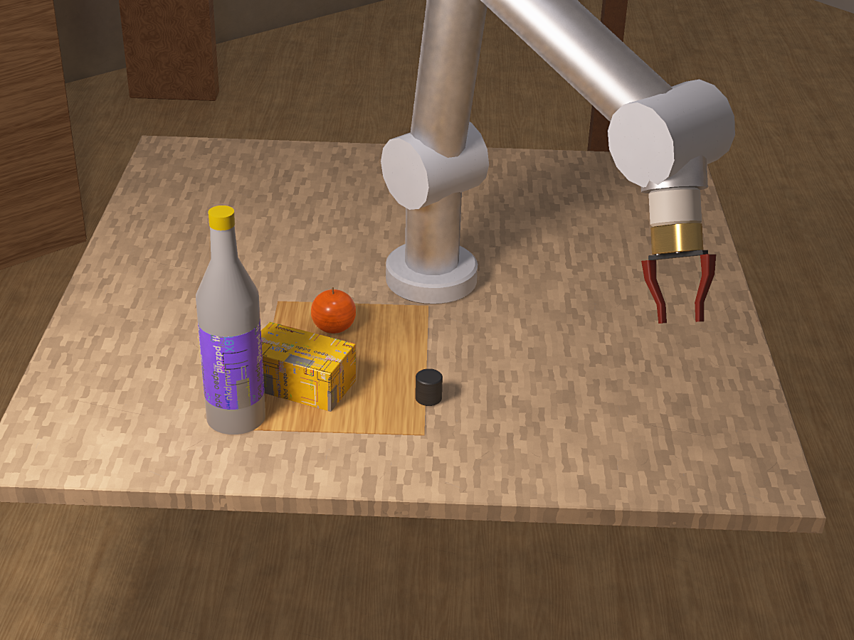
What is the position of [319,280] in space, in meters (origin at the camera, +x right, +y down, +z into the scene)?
(-0.162, -0.060, 1.959)

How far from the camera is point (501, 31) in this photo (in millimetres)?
4763

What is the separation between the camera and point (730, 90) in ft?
14.302

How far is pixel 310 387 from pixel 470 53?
48.7cm

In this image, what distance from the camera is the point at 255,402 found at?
5.355 feet

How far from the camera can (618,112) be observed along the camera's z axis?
61.53 inches

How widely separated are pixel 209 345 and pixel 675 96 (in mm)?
637

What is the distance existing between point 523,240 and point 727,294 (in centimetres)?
33.5

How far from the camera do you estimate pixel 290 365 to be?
1670mm

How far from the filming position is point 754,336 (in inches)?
73.28

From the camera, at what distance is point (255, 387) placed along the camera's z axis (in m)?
1.620

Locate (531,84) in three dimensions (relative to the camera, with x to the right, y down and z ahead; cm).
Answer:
(35.1, -79.5, 436.4)

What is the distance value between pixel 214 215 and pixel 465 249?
568 mm

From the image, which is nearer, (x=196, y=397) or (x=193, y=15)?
(x=196, y=397)

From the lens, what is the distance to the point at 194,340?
1.818 m

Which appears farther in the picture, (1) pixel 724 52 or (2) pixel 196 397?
(1) pixel 724 52

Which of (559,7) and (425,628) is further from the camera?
(425,628)
